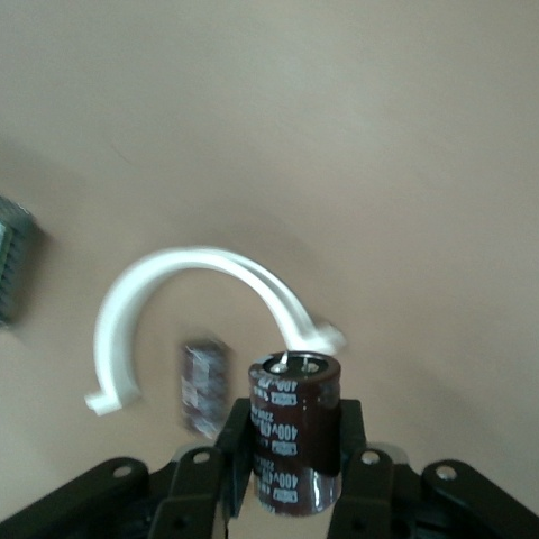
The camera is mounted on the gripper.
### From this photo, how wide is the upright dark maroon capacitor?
Around 2.6 centimetres

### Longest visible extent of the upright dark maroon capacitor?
Around 5.1 centimetres

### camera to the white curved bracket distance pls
Around 32.5 centimetres

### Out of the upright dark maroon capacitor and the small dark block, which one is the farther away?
The small dark block

